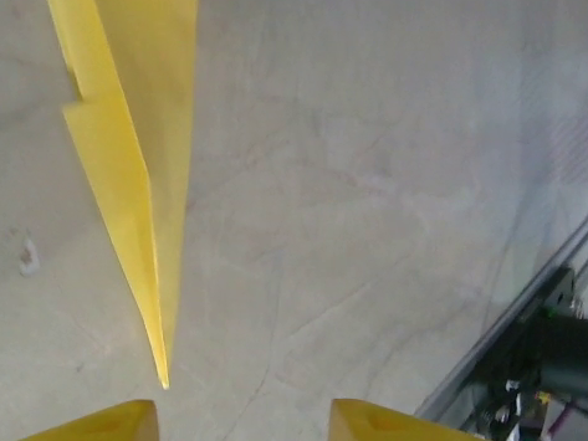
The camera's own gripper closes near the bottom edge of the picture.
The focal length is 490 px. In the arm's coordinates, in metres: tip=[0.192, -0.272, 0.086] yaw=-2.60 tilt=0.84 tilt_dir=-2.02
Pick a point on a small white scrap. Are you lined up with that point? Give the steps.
Small white scrap: pixel (29, 257)
Going straight down, the gripper lands at: (80, 355)
Offset right in the image: about -0.015 m
Offset up in the image: about 0.030 m
Image right, in the arm's axes = (cos(yaw), sin(yaw)) = (cos(-2.60), sin(-2.60)) = (-0.857, -0.516)
Image up, in the arm's axes = (-sin(yaw), cos(yaw)) = (0.516, -0.857)
Move = offset right * image right + offset up * image up = -0.015 * (-0.857, -0.516) + 0.030 * (0.516, -0.857) = (0.028, -0.018) m
Target = tip + move = (0.192, -0.272) + (0.028, -0.018) = (0.220, -0.290) m
Length of the move = sqrt(0.028^2 + (-0.018)^2) = 0.033 m
Lined up (within 0.02 m)? 0.033 >= 0.02, so no
